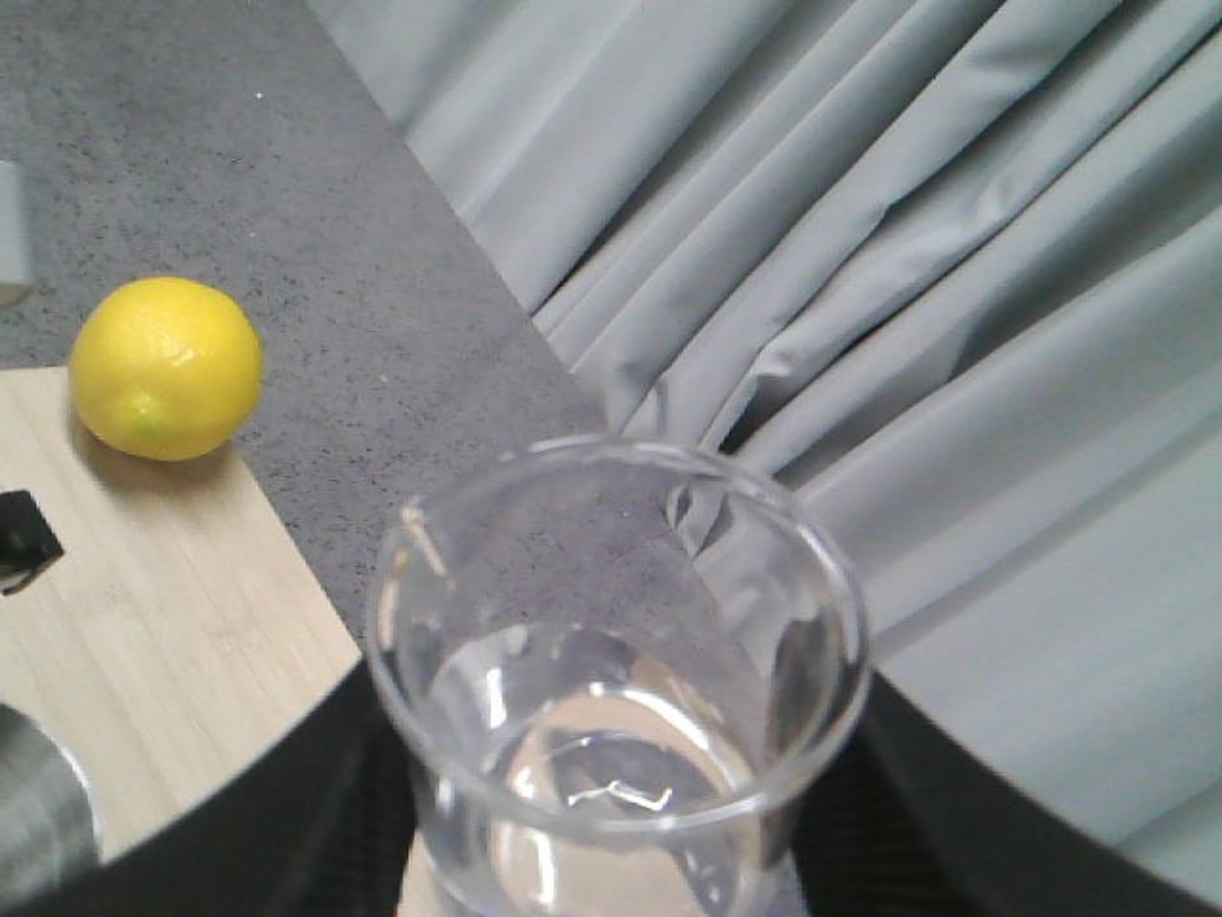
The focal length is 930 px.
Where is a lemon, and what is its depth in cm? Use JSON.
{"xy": [167, 358], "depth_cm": 33.1}
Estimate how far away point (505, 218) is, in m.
0.740
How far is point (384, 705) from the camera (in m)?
0.091
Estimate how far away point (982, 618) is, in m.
0.631
